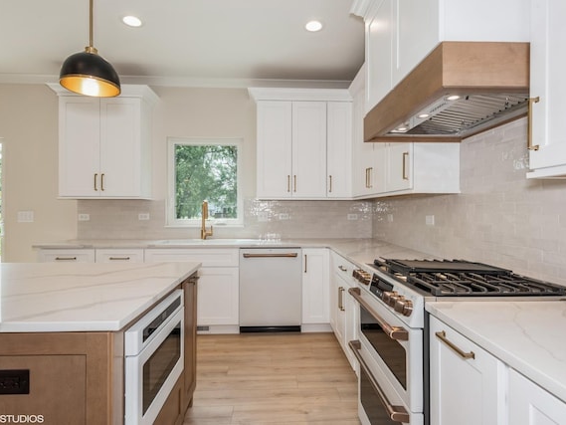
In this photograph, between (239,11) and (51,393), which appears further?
(239,11)

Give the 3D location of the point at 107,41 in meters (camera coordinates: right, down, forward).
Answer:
(-1.56, -1.52, 3.06)

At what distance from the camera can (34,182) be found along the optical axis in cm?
388

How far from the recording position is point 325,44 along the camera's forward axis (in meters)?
3.11

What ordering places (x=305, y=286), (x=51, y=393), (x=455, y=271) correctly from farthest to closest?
(x=305, y=286) → (x=455, y=271) → (x=51, y=393)

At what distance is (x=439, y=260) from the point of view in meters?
2.17

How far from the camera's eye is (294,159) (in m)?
3.59

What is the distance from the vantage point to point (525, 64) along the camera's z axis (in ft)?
3.78

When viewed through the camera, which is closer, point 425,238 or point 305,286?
point 425,238

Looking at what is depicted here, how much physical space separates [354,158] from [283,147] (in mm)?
743

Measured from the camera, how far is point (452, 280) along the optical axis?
1488 mm

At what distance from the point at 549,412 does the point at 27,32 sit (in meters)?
4.02

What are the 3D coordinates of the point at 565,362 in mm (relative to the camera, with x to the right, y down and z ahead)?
(601, 319, 732)

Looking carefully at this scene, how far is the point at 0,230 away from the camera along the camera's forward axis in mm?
3892

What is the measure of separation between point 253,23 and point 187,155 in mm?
1719

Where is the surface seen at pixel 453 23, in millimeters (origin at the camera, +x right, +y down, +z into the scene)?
(589, -654, 1191)

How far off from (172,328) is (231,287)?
69.6 inches

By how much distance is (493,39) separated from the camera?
3.86 ft

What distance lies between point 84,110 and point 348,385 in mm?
3499

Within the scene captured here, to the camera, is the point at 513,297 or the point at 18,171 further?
the point at 18,171

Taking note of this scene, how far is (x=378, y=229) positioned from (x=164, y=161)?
8.26 feet

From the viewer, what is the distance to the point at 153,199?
3.91m

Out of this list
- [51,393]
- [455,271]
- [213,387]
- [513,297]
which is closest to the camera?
[51,393]
